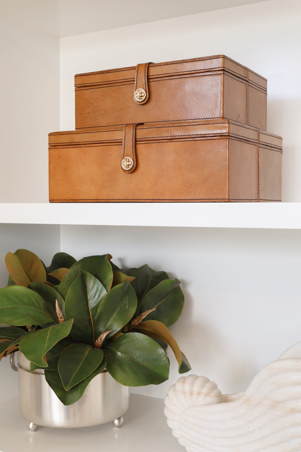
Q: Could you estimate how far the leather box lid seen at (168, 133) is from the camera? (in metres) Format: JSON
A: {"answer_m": 0.980}
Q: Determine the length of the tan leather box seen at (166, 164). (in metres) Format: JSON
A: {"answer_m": 0.355}
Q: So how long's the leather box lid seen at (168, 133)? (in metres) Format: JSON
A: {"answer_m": 0.353}
